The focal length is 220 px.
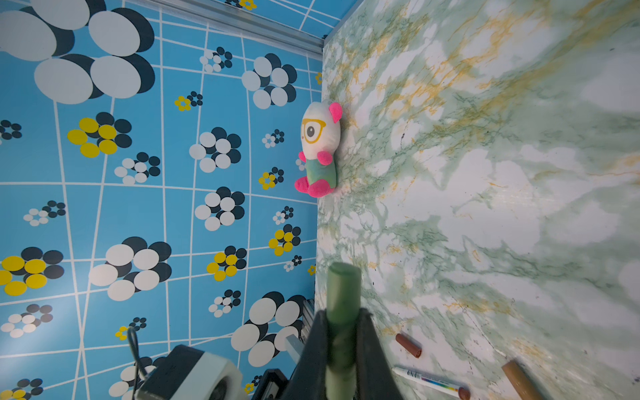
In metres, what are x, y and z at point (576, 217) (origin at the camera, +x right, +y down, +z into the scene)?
(0.180, 0.016, 0.168)

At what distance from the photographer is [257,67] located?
58.6cm

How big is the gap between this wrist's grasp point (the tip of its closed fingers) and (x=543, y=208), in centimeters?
19.8

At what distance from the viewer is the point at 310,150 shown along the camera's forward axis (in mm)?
474

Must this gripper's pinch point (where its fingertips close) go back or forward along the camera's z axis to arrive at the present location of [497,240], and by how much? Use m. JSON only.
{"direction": "forward", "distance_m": 0.123}

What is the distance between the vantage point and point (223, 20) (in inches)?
20.58

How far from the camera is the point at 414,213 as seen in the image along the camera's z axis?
12.17 inches

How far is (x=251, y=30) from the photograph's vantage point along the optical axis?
0.555 meters

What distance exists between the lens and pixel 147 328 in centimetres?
53.5

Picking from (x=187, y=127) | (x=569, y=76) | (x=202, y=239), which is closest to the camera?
(x=569, y=76)

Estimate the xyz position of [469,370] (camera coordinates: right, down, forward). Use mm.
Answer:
(141, 179, 242)

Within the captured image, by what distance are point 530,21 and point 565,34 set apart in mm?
33

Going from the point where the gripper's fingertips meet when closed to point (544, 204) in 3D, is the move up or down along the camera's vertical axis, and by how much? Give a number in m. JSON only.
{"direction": "up", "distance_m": 0.042}

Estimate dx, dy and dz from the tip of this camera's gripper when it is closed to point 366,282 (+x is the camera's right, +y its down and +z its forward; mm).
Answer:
(54, 101, 317)

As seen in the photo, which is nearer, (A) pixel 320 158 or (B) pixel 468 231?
(B) pixel 468 231

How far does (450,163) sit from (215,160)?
0.537 metres

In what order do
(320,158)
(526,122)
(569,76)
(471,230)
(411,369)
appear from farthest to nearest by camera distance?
(320,158) → (411,369) → (471,230) → (526,122) → (569,76)

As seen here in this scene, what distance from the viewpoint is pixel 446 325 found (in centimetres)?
26.7

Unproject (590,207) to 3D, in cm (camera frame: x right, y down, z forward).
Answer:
(18.3, 0.9, 16.1)

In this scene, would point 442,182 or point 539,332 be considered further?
point 442,182

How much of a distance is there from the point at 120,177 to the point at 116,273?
20.1 cm

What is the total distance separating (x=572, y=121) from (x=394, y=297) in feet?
0.928

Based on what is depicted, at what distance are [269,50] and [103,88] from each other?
0.363 meters

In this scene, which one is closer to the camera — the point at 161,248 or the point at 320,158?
the point at 320,158

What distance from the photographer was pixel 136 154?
1.604 feet

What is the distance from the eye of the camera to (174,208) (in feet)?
1.748

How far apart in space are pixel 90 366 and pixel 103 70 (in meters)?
0.596
